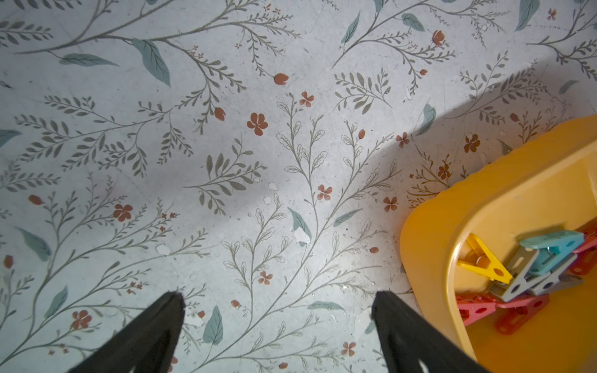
<question>Is the yellow clothespin near (x=479, y=262) close enough for the gripper's fingertips, given they can travel 47cm at most?
a) No
b) Yes</question>
<answer>b</answer>
<question>Measured from the camera's view, what's the offset of the yellow clothespin near (x=479, y=262) from the red clothespin near (x=525, y=306) in left/right, up/down and forward/back?
a) 5cm to the right / 4cm down / 1cm back
b) 5cm to the left / 4cm up / 1cm back
c) 5cm to the left / 4cm down / 1cm back
d) 5cm to the right / 4cm up / 1cm back</question>
<answer>b</answer>
